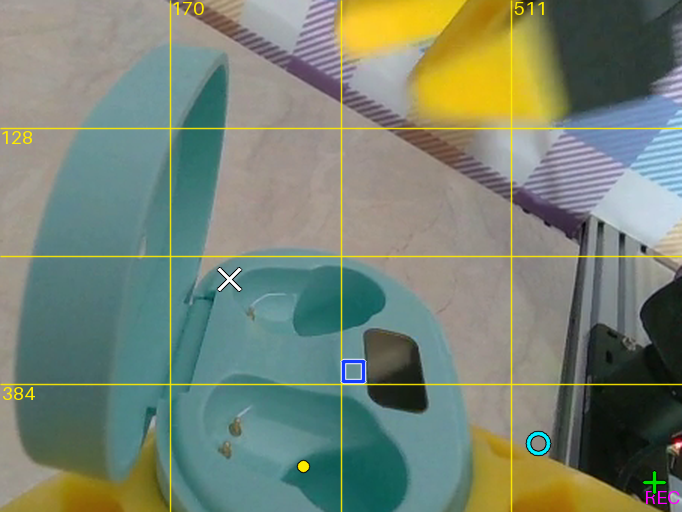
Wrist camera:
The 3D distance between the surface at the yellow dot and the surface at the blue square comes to 1.4 cm.
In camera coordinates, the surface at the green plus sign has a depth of 46.5 cm.
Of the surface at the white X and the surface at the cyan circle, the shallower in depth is the surface at the white X.
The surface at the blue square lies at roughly 7.9 cm from the camera.
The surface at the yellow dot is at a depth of 7.4 cm.
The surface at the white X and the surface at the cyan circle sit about 42.9 cm from each other.
